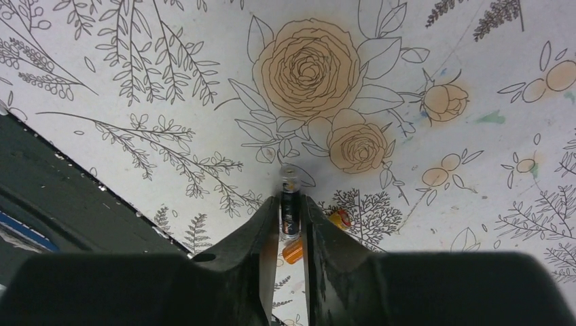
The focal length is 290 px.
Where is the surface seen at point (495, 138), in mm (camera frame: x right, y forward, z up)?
(91, 129, 13)

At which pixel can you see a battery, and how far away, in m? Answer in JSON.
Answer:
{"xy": [290, 204], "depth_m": 0.147}

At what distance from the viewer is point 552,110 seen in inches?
4.79

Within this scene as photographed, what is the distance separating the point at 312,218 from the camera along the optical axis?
0.110 meters

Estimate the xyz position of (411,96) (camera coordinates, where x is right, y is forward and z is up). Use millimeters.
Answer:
(49, 118, 28)

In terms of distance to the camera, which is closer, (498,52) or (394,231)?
(498,52)

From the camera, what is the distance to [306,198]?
0.455 feet

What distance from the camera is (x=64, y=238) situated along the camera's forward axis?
0.543 feet

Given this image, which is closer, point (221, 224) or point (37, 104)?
point (37, 104)

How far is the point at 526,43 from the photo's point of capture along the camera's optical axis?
106 mm

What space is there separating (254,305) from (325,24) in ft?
0.302

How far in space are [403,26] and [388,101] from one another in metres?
0.028

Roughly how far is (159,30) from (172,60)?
11 mm

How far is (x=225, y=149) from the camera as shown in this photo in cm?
13.3

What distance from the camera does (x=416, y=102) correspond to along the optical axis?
120 millimetres

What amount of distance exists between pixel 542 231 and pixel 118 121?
0.743 ft

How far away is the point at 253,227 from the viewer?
10.1 centimetres

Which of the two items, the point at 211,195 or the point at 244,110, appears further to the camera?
the point at 211,195
